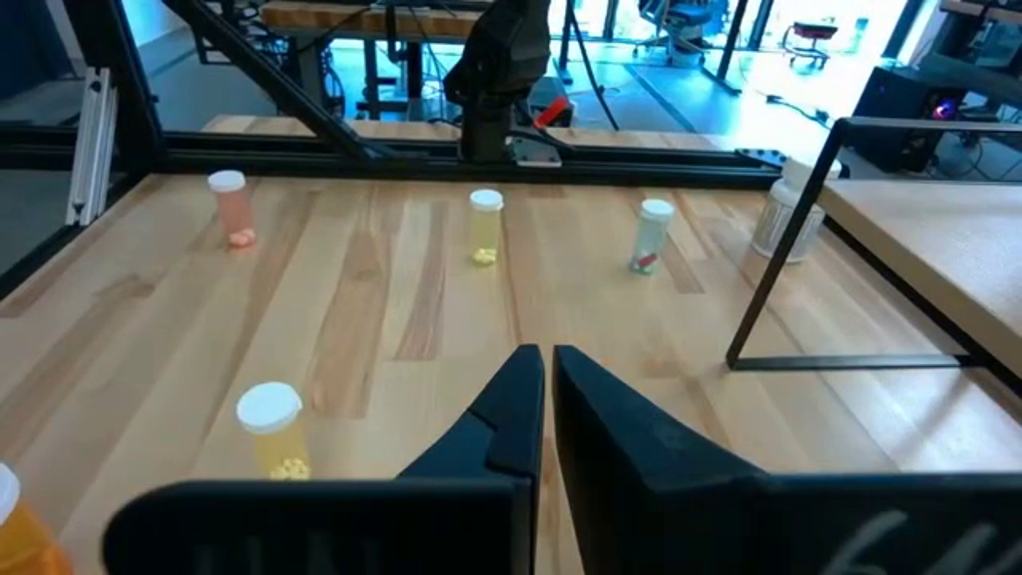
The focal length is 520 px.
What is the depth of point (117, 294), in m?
0.384
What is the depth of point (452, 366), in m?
0.350
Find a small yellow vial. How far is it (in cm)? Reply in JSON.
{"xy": [487, 200], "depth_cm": 42.0}
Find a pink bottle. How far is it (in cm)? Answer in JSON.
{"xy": [225, 181], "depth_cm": 42.1}
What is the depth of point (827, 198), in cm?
27.2
